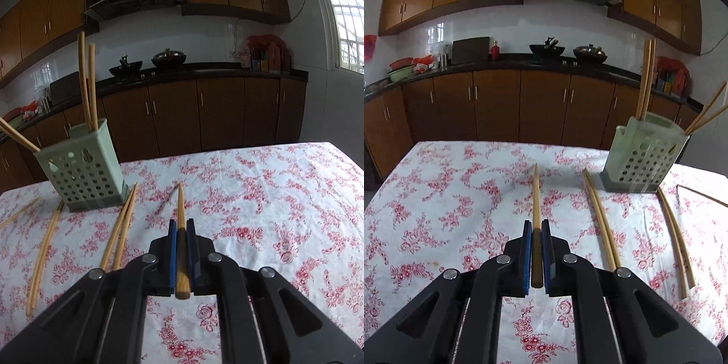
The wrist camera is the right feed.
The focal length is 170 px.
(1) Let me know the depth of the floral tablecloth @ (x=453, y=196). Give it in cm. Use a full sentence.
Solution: The camera sees the floral tablecloth @ (x=453, y=196) at a depth of 24.6 cm.
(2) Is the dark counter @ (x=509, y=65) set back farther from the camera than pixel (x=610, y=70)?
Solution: nope
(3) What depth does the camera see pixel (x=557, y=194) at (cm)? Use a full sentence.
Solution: In camera coordinates, pixel (x=557, y=194) has a depth of 27.8 cm.
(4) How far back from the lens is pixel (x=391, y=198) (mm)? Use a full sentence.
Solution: The estimated depth of pixel (x=391, y=198) from the camera is 211 mm.
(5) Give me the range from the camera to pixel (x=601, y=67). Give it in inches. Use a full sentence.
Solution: The camera is separated from pixel (x=601, y=67) by 58.8 in.
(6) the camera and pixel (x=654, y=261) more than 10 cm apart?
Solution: yep
